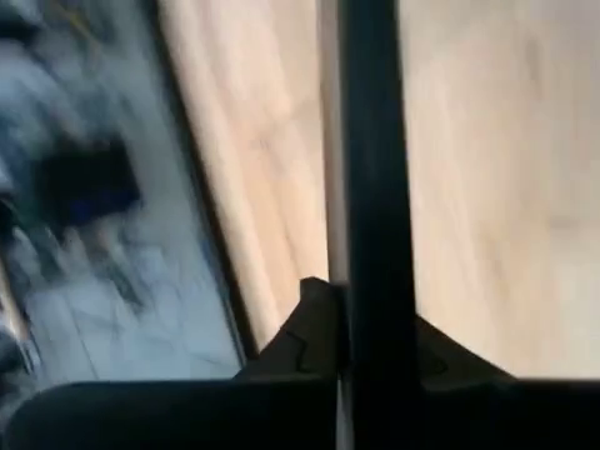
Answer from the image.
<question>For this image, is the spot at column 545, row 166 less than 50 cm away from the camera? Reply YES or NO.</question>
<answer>YES.</answer>
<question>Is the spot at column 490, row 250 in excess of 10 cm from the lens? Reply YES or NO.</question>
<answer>YES.</answer>
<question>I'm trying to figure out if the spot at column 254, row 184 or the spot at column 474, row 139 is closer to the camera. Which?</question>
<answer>spot at column 474, row 139</answer>
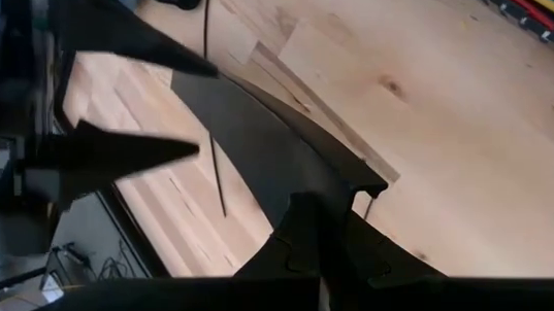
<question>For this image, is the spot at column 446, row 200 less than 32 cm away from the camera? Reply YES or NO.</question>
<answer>YES.</answer>
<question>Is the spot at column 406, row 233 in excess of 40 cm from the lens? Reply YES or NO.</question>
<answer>NO.</answer>
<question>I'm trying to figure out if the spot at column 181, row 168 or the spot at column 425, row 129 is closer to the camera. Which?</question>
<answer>spot at column 425, row 129</answer>
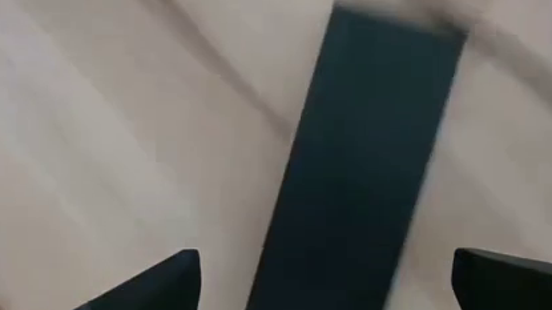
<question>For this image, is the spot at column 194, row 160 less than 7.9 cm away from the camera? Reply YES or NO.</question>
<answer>NO.</answer>
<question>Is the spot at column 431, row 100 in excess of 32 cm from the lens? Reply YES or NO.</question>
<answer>NO.</answer>
